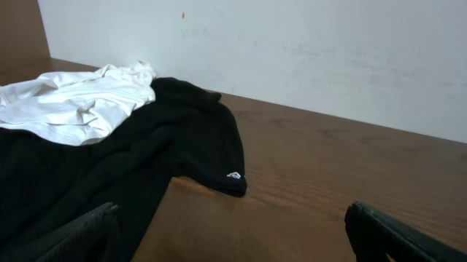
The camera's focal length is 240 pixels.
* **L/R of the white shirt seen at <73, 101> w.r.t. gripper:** left
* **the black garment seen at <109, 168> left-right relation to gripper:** left
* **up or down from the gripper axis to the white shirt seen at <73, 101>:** down
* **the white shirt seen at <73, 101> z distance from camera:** 14.9 inches
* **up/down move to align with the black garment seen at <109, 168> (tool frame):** 4.1 inches down
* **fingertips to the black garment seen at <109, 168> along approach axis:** 7.1 inches
